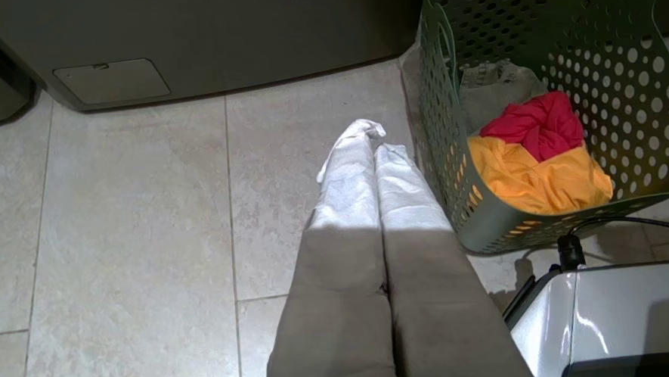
* **point <134, 182> camera range:** 0.922 m.
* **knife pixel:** Not visible.
* **basket position in the image:** <598, 51>
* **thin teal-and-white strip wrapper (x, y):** No thin teal-and-white strip wrapper in view.
